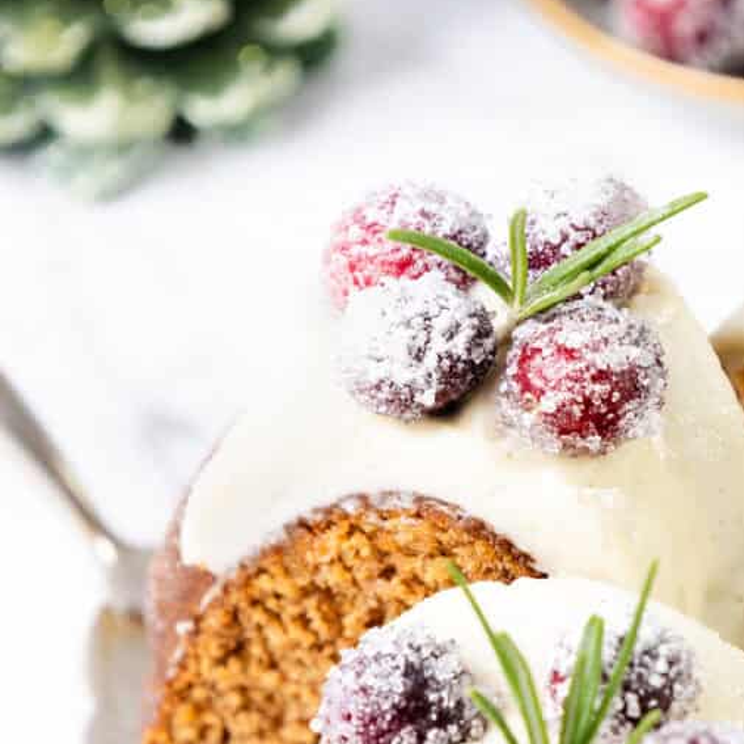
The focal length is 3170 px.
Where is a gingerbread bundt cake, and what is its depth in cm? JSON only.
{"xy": [445, 472], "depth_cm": 32.4}
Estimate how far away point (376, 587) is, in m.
0.338
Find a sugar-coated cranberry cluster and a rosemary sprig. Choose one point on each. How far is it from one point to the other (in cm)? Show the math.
Sugar-coated cranberry cluster: at (458, 336), depth ≈ 31.7 cm
Rosemary sprig: at (557, 273), depth ≈ 32.1 cm
Gap in the image plane ≈ 1.2 cm
Depth gap = 32.1 - 31.7 = 0.4 cm
Distance = √(gap in the image plane² + depth gap²) = √(1.2² + 0.4²) = 1.3 cm
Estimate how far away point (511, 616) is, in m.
0.301
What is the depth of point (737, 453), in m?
0.328
